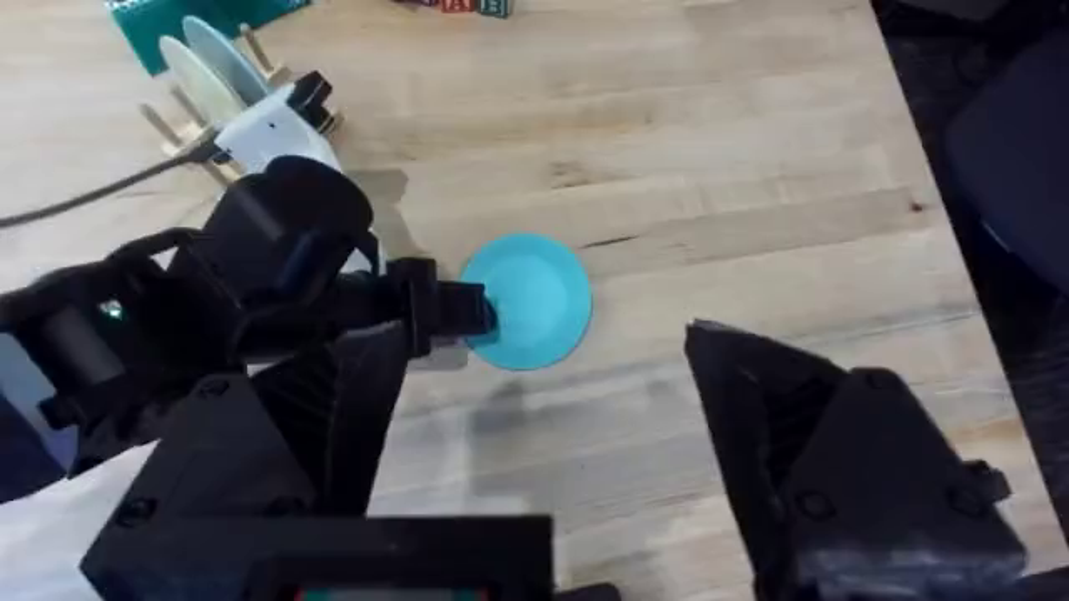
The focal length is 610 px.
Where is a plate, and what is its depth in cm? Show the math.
Position in the image: (528, 269)
Edge pixels: (521, 233), (535, 368)
Size in the image = √((535 − 521)² + (368 − 233)²) = 136 px
True size ≈ 11.9 cm
Distance from the camera = focal length × true size ÷ size in the image = 610 × 11.9 ÷ 136 = 53.4 cm
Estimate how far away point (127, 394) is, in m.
0.27
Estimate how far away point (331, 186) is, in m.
0.31
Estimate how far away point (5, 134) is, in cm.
52.1
